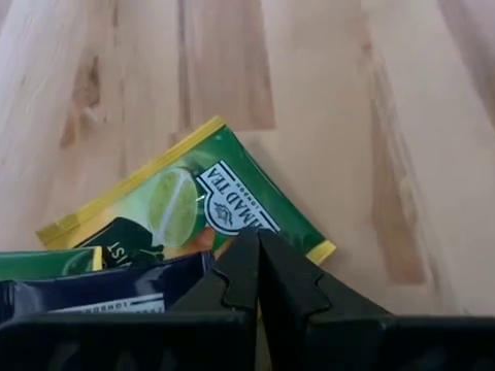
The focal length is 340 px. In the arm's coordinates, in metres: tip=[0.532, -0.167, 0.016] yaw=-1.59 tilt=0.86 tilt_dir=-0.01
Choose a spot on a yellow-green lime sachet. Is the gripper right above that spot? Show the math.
Yellow-green lime sachet: at (193, 191)
Where the gripper would land: (262, 247)
Gap right in the image ≈ -0.021 m
Gap up in the image ≈ 0.015 m
Image right, in the arm's axes = (cos(yaw), sin(yaw)) = (cos(-1.59), sin(-1.59)) = (-0.019, -1.000)
Image up, in the arm's axes = (-sin(yaw), cos(yaw)) = (1.000, -0.019)
Move = gap right × image right + gap up × image up = -0.021 × (-0.019, -1.000) + 0.015 × (1.000, -0.019) = (0.015, 0.021) m
Target = tip + move = (0.532, -0.167) + (0.015, 0.021) = (0.547, -0.146) m
Distance to move = √(0.015² + 0.021²) = 0.026 m
Lined up (within 0.02 m)? 0.026 ≥ 0.02, so no
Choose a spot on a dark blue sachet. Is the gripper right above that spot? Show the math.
Dark blue sachet: at (96, 294)
Where the gripper would land: (262, 247)
Gap right in the image ≈ -0.046 m
Gap up in the image ≈ -0.018 m
Image right, in the arm's axes = (cos(yaw), sin(yaw)) = (cos(-1.59), sin(-1.59)) = (-0.019, -1.000)
Image up, in the arm's axes = (-sin(yaw), cos(yaw)) = (1.000, -0.019)
Move = gap right × image right + gap up × image up = -0.046 × (-0.019, -1.000) + (-0.018) × (1.000, -0.019) = (-0.017, 0.046) m
Target = tip + move = (0.532, -0.167) + (-0.017, 0.046) = (0.515, -0.121) m
Distance to move = √((-0.017)² + 0.046²) = 0.049 m
Lined up (within 0.02 m)? 0.049 ≥ 0.02, so no
